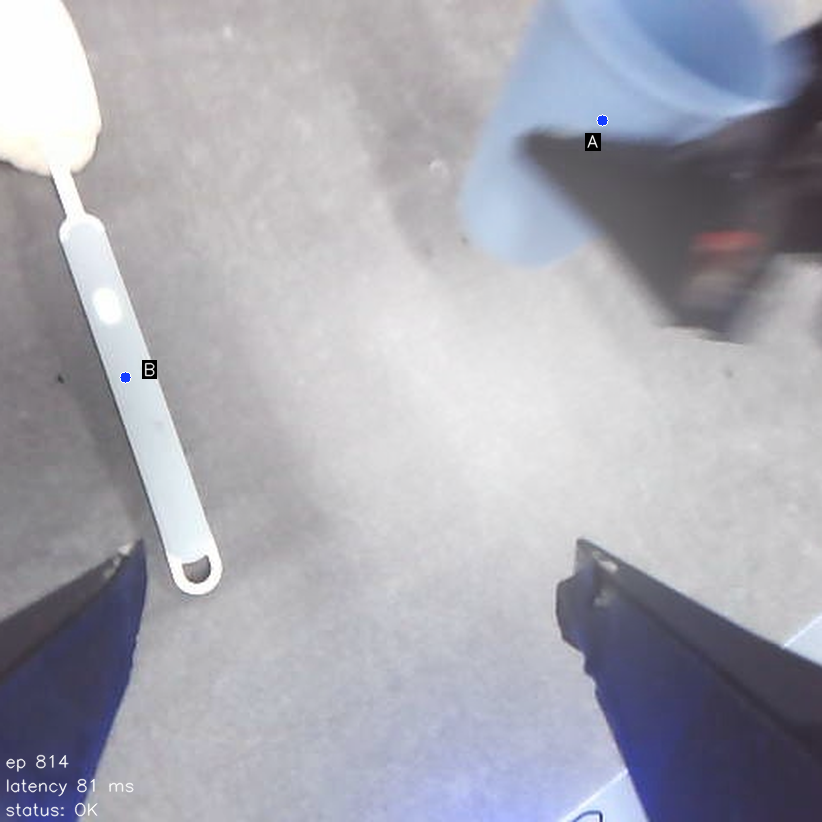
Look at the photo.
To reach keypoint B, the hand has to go left.
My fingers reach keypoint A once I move 8 centimetres to the right, 7 centimetres up and 17 centimetres forward.
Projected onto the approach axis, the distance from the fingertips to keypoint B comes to 20 centimetres.
